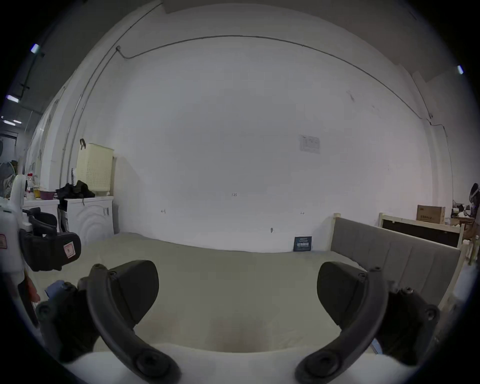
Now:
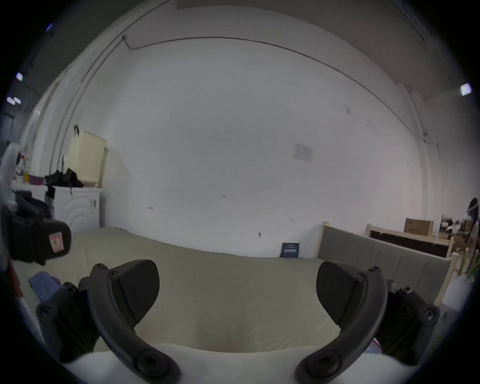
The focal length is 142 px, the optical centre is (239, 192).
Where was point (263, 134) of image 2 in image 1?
[268, 130]
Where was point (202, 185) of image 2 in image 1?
[211, 185]
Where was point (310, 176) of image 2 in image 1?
[318, 168]
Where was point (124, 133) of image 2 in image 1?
[130, 141]
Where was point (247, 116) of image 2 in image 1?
[249, 113]
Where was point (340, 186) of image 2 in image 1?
[350, 176]
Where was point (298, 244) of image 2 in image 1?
[310, 238]
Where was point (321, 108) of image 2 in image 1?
[324, 98]
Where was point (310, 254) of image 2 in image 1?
[323, 247]
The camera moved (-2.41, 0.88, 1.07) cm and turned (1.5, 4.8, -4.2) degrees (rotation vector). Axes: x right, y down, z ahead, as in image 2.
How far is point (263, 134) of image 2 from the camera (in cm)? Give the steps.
In image 1: (268, 130)
Lens distortion: small
Without the rotation = (268, 130) rotated by (-1.5, -4.8, 4.2) degrees = (260, 137)
Parallax in x = 260 - 263 = -3 px, too small to triangulate
Depth by eye ≈ 115.5 cm
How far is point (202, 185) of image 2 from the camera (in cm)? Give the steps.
In image 1: (211, 185)
Lens distortion: small
Without the rotation = (211, 185) rotated by (-1.5, -4.8, 4.2) degrees = (199, 186)
Parallax in x = 199 - 202 = -3 px, too small to triangulate
Depth by eye ≈ 112.5 cm
